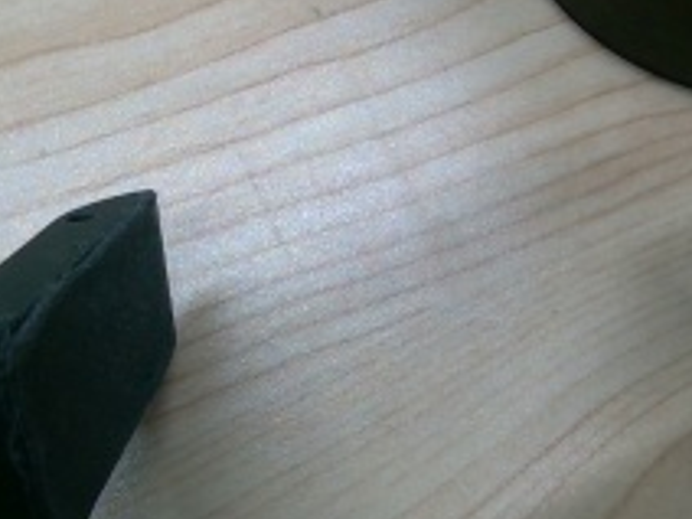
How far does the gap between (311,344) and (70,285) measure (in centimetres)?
3.9

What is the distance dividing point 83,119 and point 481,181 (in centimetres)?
6.5

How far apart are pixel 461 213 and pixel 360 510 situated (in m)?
0.045

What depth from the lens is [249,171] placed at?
11.3 centimetres

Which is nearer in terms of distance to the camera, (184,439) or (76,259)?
(76,259)

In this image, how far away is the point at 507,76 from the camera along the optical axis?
0.117m

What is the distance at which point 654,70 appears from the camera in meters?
0.113

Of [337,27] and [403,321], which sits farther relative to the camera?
[337,27]

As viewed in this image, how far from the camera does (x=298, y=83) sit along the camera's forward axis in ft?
0.391

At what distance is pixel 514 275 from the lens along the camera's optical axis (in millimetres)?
103

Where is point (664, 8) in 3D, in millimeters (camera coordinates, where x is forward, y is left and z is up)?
(102, -48, 38)

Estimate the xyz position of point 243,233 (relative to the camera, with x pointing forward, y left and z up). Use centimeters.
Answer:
(10.9, 1.5, 0.4)

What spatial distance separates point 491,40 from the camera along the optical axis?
0.120 metres

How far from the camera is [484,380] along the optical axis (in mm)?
97

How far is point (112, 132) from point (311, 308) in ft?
0.148

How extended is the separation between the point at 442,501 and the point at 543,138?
0.058 meters

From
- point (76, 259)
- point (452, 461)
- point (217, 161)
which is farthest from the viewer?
point (217, 161)

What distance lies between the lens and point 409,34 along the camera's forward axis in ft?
0.400

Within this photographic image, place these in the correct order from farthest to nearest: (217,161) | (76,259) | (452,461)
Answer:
(217,161), (452,461), (76,259)

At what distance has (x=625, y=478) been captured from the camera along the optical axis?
0.298ft

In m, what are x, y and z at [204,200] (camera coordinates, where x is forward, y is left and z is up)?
(0.111, 0.022, 0.009)

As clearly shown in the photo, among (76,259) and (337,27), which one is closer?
(76,259)
